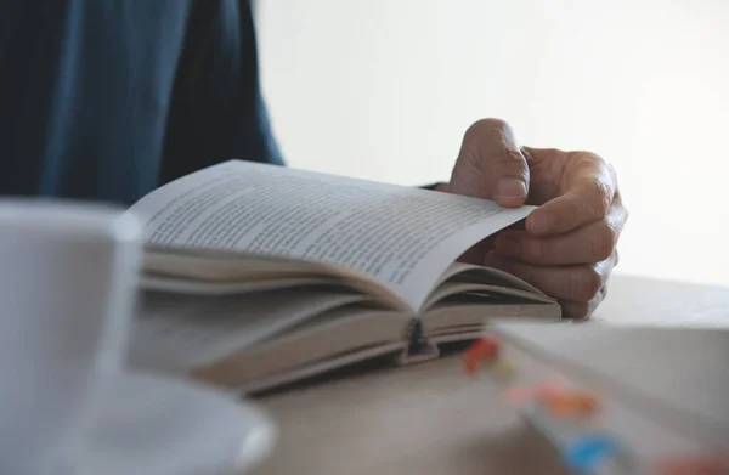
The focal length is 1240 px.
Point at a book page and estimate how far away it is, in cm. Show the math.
Pixel: (325, 222)
Edges: (135, 204), (525, 215)
Apparent size = sqrt((525 - 135)**2 + (215 - 204)**2) = 390 px
Real size ~ 17.8 cm
Distance = focal length * real size / apparent size = 1240 * 17.8 / 390 = 56.6 cm
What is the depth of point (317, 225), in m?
0.553
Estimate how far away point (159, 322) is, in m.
0.425
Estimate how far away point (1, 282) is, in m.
0.338
